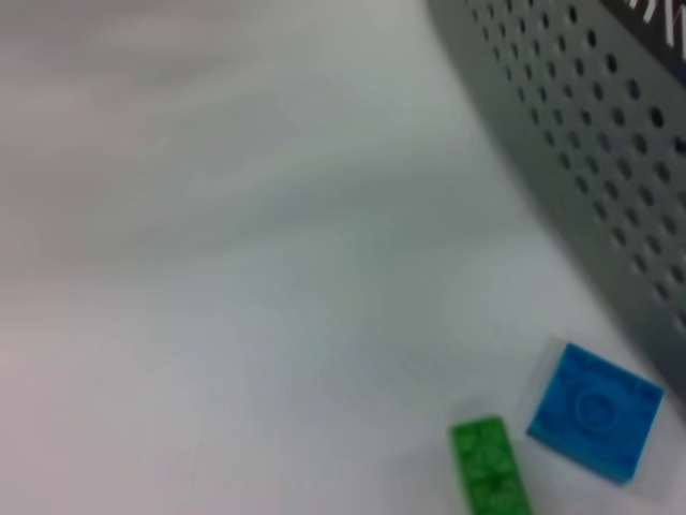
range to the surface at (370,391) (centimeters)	21.8
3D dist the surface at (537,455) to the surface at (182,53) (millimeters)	228
